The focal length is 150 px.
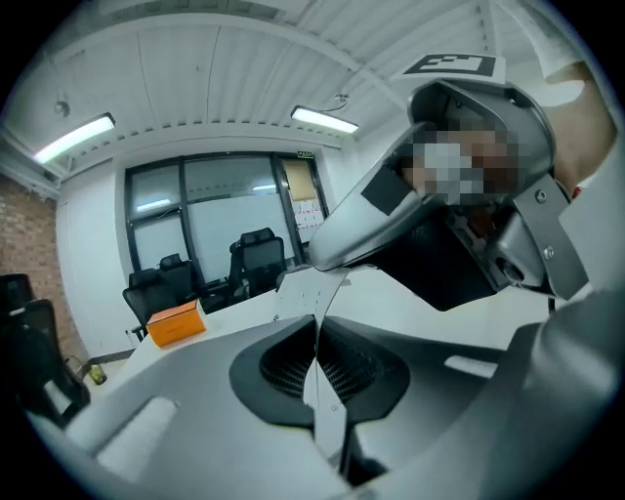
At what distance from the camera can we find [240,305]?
457mm

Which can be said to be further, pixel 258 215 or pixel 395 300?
pixel 258 215

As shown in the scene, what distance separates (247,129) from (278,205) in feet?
4.495

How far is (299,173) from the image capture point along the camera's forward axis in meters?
2.757

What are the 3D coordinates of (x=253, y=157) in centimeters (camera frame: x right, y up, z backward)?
(-110.3, 158.9, -230.6)

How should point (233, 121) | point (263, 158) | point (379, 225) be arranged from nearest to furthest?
point (379, 225)
point (233, 121)
point (263, 158)

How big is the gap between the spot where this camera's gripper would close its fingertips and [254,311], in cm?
36.6

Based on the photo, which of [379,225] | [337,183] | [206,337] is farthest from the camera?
[337,183]

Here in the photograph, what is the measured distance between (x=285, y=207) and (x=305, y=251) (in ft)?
2.879

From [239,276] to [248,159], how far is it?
2013 millimetres

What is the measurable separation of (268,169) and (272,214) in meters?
0.872

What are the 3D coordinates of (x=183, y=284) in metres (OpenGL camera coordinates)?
(-1.639, -0.489, -1.437)

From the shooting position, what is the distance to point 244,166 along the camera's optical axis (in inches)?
87.30

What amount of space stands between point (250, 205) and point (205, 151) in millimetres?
1176

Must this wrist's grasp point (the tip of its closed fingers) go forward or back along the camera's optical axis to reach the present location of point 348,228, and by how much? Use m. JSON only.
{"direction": "back", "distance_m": 0.032}

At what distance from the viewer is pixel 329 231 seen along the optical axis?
8.1cm

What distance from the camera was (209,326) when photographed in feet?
1.081

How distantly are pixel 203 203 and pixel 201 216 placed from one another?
0.199 metres

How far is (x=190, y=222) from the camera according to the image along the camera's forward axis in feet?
5.724

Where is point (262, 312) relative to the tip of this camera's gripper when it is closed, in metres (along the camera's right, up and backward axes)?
(-0.155, -0.133, -0.268)

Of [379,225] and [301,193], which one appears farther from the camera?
[301,193]

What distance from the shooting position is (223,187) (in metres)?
2.023

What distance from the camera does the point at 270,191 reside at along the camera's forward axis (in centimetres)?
245.4

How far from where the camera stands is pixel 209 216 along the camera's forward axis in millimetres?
1898

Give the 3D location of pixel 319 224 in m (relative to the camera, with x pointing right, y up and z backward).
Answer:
(0.107, 0.437, -2.942)

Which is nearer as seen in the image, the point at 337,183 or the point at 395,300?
the point at 395,300

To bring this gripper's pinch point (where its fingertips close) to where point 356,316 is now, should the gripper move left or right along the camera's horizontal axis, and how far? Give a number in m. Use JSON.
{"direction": "right", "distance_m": 0.076}
